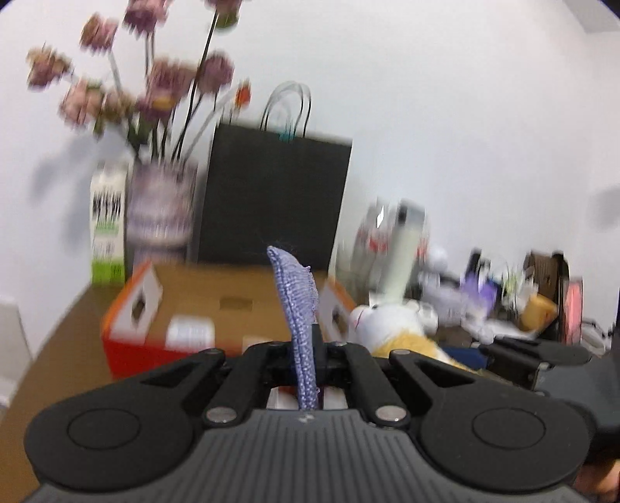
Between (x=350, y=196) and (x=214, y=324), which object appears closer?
(x=214, y=324)

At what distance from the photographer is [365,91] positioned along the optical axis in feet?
1.944

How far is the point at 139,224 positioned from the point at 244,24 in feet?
1.575

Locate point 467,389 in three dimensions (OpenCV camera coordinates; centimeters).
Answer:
(4.2, 3.5, 6.3)

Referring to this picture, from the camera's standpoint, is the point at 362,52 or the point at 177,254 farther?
the point at 362,52

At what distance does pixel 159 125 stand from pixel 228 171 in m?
0.150

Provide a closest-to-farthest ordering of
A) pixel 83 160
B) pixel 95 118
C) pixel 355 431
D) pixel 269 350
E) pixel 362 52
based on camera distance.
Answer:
pixel 355 431 < pixel 269 350 < pixel 95 118 < pixel 83 160 < pixel 362 52

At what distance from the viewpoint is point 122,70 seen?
16.80 inches

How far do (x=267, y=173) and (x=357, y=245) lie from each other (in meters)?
0.306

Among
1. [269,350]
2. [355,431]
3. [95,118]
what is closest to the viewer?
[355,431]

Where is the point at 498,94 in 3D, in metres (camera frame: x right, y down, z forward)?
(0.628, -0.541, 0.685)

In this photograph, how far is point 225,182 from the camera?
1.586ft

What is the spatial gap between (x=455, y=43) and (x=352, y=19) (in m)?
0.341

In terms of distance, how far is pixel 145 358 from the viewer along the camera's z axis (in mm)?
263

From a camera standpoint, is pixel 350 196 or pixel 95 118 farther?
pixel 350 196

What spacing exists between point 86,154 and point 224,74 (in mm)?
378

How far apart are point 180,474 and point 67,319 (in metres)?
0.468

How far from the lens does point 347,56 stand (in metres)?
0.552

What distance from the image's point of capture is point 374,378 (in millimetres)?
75

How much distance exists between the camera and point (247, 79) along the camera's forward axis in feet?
1.702

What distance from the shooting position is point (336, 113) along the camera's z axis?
595mm

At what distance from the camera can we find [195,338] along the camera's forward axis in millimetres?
322

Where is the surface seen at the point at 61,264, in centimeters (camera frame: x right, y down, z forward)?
(-59.7, 1.3, 51.3)
